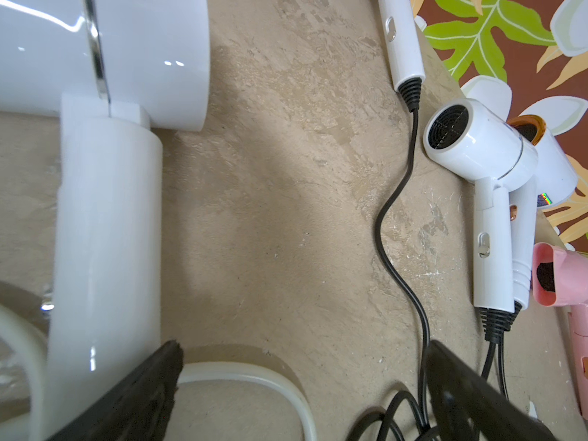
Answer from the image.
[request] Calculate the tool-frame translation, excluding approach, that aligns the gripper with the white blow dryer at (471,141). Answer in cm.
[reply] 16.2 cm to the right and 4.0 cm up
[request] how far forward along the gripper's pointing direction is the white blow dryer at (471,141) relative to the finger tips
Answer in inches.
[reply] 7.3 in
